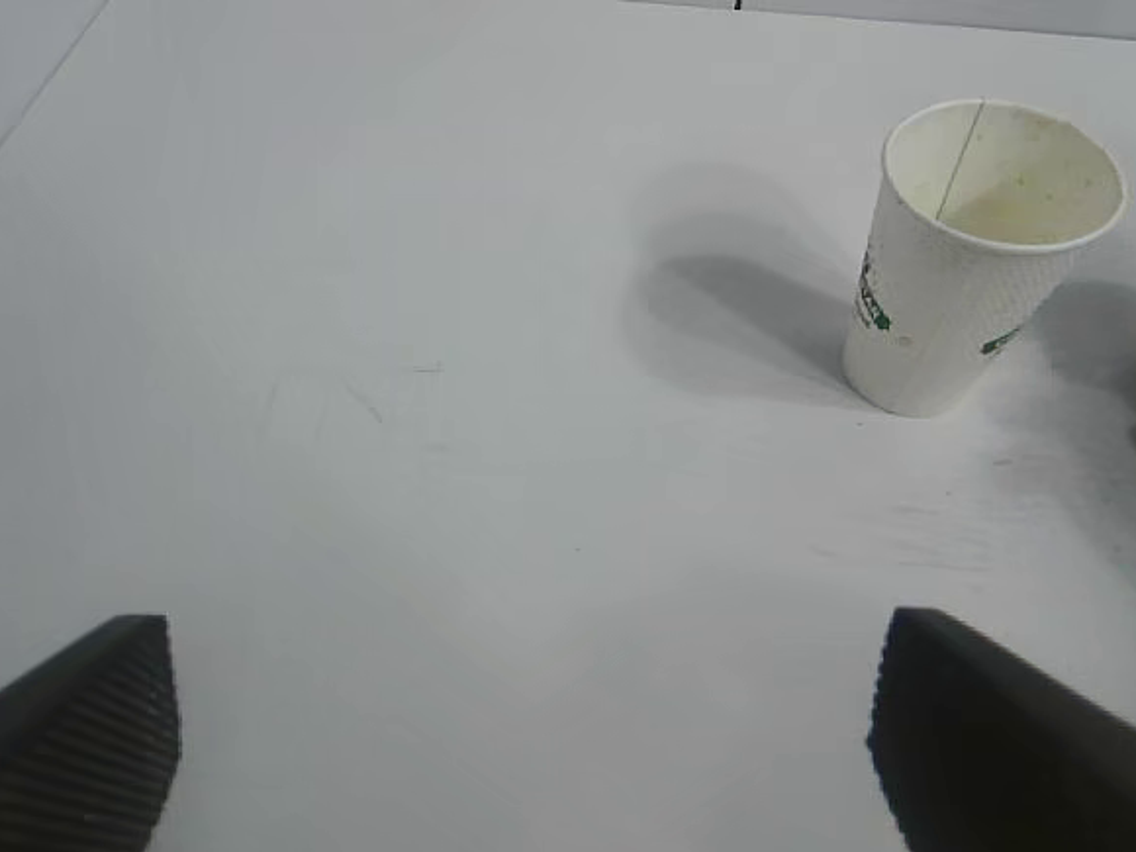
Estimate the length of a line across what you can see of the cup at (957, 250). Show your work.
Real span ≈ 7.8 cm
Opposite edges: (881, 182), (1030, 314)
Apparent span = √((1030 - 881)² + (314 - 182)²) = 199 px
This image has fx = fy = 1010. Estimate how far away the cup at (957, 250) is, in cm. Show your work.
Distance = focal length × real span / apparent span = 1010 × 7.8 / 199 = 39.6 cm
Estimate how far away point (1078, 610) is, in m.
0.40
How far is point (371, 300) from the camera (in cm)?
50.3
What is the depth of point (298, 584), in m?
0.41
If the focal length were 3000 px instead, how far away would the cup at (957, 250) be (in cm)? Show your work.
Distance = focal length × real span / apparent span = 3000 × 7.8 / 199 = 117.6 cm
